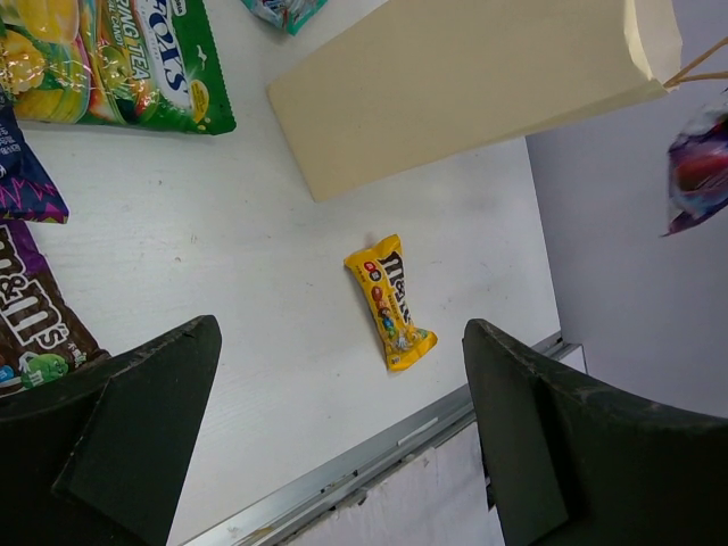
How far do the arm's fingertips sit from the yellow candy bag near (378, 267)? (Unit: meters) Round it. 0.28 meters.
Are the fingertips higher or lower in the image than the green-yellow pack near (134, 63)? The fingertips are lower in the image.
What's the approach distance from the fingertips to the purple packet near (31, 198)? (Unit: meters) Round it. Approximately 0.09 meters.
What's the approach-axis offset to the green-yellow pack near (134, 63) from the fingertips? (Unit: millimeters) That'd be 201 millimeters.
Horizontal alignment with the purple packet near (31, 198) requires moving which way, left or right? Easy: left.
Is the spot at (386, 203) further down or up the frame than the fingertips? In the frame, the spot at (386, 203) appears further up.
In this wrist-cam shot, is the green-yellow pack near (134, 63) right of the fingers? nope
